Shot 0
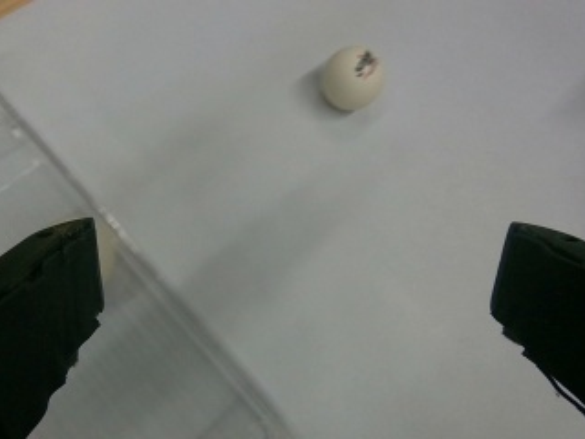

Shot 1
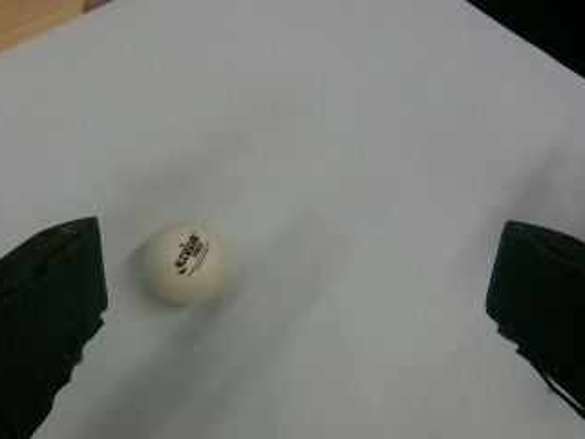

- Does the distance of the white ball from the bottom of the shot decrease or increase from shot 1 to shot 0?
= increase
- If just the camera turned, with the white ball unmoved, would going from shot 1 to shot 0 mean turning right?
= no
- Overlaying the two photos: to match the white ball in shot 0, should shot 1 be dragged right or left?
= right
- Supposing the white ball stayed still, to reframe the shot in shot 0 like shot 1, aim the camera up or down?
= up
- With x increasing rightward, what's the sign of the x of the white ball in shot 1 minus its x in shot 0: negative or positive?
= negative
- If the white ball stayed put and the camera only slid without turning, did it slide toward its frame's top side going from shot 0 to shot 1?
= yes
